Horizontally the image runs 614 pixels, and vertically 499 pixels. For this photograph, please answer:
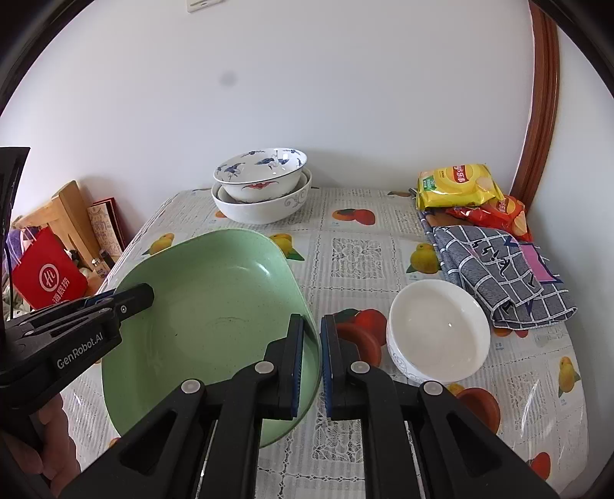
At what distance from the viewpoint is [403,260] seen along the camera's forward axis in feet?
1.186

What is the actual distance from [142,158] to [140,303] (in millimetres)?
619

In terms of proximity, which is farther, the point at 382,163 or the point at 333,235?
the point at 382,163

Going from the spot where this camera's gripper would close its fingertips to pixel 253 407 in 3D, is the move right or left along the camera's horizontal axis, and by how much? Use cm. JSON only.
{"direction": "left", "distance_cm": 1.8}

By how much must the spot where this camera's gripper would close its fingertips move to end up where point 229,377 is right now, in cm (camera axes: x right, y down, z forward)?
(-5.3, 3.6, 0.2)

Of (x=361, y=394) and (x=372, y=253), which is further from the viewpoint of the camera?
(x=372, y=253)

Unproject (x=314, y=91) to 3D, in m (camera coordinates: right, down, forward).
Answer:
(0.006, -0.359, 0.406)

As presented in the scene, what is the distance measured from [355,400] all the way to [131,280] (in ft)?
0.569

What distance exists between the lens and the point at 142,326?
14.5cm

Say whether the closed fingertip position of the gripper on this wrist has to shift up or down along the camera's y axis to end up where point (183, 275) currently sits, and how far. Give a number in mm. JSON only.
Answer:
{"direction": "up", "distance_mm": 26}

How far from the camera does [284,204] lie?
38.4 centimetres

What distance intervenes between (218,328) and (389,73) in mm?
538

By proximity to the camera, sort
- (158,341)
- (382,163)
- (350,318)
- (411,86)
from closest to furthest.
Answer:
(158,341) < (350,318) < (411,86) < (382,163)

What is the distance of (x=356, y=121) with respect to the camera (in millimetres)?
444

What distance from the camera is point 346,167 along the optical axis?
517 mm

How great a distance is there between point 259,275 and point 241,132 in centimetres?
45.7

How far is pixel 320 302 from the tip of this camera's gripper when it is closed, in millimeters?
184

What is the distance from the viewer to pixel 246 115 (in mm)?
447

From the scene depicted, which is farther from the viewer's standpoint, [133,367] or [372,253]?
[372,253]

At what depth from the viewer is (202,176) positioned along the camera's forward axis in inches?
21.61

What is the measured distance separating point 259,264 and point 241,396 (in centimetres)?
11.2

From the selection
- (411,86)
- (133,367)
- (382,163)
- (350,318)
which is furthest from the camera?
(382,163)

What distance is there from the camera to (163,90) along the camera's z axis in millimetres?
384

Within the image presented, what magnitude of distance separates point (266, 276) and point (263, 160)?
1.334 ft

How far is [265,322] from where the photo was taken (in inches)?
5.80

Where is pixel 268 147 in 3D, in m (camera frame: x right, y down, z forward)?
(-0.102, -0.264, 0.497)

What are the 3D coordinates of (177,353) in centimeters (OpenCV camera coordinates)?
(-9.5, 6.5, 13.9)
